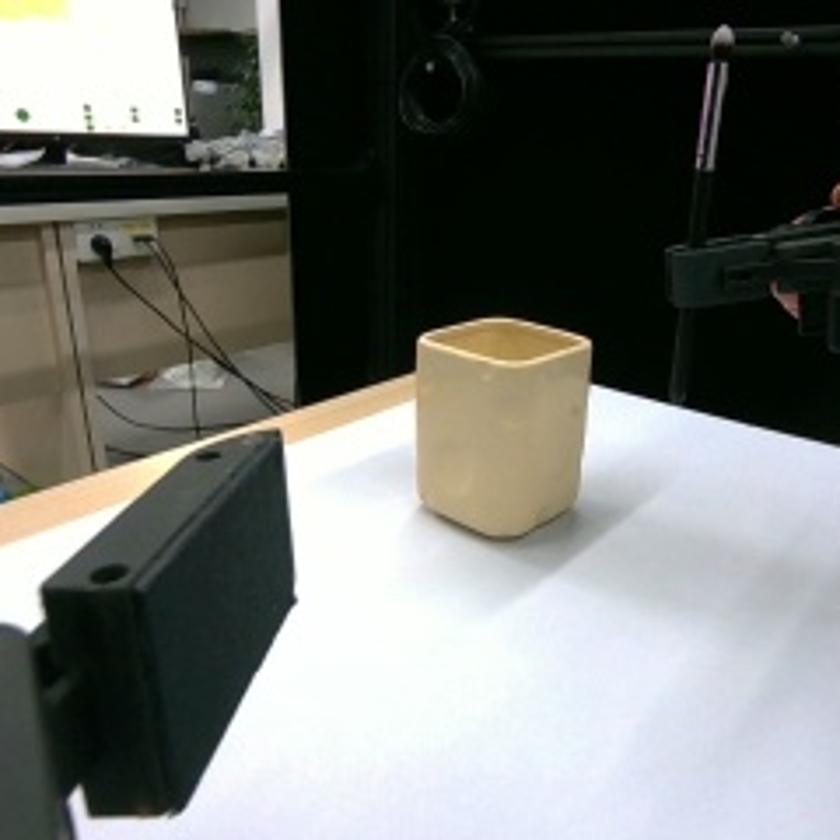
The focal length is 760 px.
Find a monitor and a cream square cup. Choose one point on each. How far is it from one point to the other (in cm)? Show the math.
Monitor: pixel (36, 71), depth ≈ 169.6 cm
Cream square cup: pixel (502, 365), depth ≈ 40.1 cm
Difference across the image ≈ 131.0 cm
Depth difference = 169.6 - 40.1 = 129.5 cm
Total distance = √(difference across the image² + depth difference²) = √(131.0² + 129.5²) = 184.2 cm
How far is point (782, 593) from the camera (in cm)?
41.1
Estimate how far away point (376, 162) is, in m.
1.498
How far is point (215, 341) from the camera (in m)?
1.825
